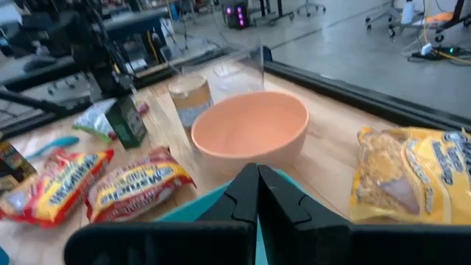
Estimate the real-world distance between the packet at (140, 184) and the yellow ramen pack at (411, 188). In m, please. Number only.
0.279
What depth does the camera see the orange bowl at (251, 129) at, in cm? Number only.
37.2
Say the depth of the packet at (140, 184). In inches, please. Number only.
10.8
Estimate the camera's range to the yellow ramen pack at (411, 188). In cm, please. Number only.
21.9
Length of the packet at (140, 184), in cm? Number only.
13.2
